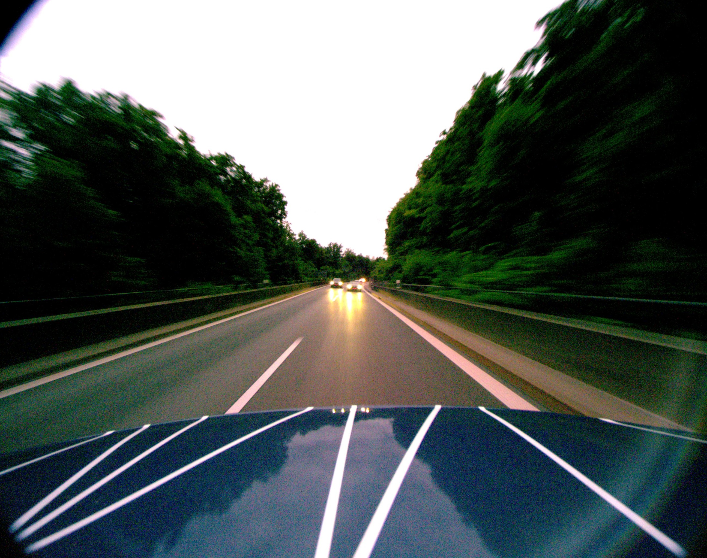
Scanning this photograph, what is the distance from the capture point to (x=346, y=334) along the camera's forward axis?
7594mm

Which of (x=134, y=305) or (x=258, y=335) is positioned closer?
(x=258, y=335)

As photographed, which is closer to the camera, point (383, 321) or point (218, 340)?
point (218, 340)

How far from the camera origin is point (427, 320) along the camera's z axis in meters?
9.12

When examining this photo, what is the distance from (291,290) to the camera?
23.7 m

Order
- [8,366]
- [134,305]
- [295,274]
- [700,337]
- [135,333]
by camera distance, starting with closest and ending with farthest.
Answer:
1. [8,366]
2. [135,333]
3. [700,337]
4. [134,305]
5. [295,274]

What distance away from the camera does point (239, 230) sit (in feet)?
111

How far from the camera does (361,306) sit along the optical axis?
1512 centimetres

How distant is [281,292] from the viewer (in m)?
20.5

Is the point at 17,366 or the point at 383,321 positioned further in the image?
the point at 383,321

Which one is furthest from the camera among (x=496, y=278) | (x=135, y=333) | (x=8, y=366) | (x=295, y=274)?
(x=295, y=274)

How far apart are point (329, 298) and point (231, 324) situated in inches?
484

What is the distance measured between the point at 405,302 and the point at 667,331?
362 inches

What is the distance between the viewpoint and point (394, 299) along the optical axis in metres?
18.0

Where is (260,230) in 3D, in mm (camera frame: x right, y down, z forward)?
(-17568, -9475, 46212)

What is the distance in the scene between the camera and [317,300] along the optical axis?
18.6m

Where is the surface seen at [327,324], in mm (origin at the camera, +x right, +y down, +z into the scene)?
(-1011, 1585, 9104)

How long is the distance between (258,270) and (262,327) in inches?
1005

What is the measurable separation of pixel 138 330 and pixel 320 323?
5412 millimetres

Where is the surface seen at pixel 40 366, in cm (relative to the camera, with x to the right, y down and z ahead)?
(-600, 162, 474)

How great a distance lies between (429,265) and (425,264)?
2.13ft

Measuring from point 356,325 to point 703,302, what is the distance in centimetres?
1008

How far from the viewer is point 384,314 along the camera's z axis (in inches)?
458
